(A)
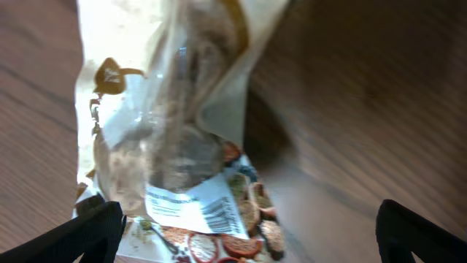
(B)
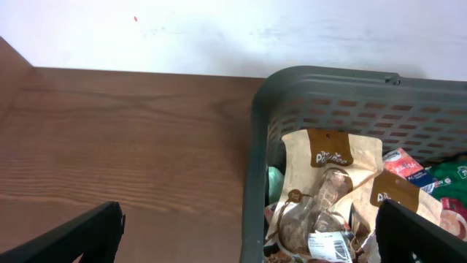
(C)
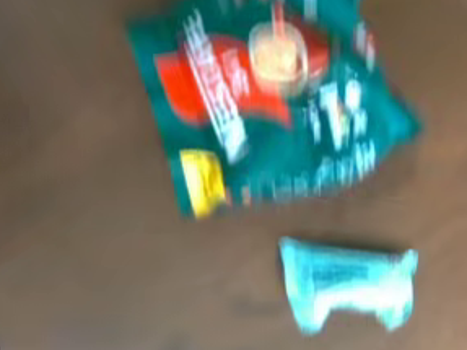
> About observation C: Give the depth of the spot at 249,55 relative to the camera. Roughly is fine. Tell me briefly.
45 centimetres from the camera.
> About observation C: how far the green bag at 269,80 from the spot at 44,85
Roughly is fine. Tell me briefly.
It's about 22 centimetres.
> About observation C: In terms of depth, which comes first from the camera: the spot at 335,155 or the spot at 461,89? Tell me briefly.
I'd say the spot at 335,155.
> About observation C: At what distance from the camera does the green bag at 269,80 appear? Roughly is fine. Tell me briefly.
Roughly 45 centimetres.
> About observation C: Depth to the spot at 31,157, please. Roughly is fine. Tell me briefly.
Maybe 50 centimetres.
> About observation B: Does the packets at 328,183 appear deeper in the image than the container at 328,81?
Yes.
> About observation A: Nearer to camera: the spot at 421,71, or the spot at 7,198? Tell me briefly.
It looks like the spot at 421,71 is nearer.
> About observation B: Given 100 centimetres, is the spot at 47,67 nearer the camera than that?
Yes.
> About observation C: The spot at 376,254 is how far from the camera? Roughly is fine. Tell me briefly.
The depth is 50 centimetres.
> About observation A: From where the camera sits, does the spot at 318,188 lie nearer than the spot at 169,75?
No.
